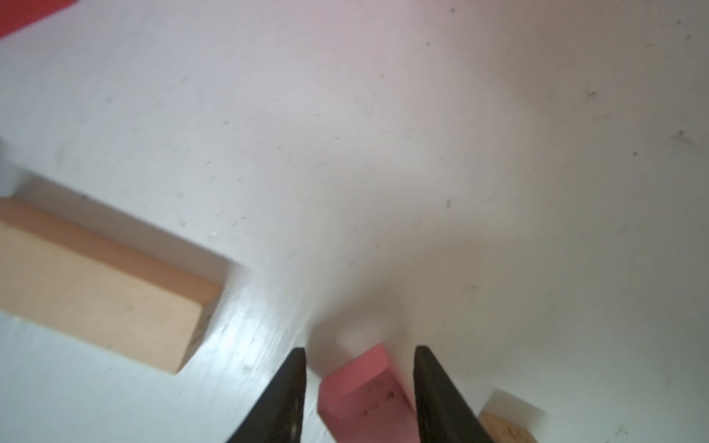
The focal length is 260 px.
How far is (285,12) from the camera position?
87mm

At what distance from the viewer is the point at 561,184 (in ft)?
0.351

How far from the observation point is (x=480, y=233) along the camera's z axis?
0.349ft

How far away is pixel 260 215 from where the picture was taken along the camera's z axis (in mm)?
95

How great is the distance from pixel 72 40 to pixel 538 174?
16.8 cm

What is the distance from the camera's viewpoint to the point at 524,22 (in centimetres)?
9.8

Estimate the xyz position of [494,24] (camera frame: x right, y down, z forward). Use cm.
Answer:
(5.3, -6.9, 9.7)

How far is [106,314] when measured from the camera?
86mm

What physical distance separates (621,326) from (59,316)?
21.8cm

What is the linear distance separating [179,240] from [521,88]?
13.8 centimetres

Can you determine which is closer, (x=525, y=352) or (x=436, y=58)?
(x=436, y=58)

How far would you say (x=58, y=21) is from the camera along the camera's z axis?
0.263ft

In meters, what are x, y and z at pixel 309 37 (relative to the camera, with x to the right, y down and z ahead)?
(-0.015, -0.059, 0.089)

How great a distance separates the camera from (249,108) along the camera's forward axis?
0.294 feet

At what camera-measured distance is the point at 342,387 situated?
0.306ft

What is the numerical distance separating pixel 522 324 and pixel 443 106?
92 millimetres

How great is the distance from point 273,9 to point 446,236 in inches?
3.86

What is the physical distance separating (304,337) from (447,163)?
8.5 centimetres

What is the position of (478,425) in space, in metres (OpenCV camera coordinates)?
(0.030, 0.046, 0.065)

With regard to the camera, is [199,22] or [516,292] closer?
[199,22]
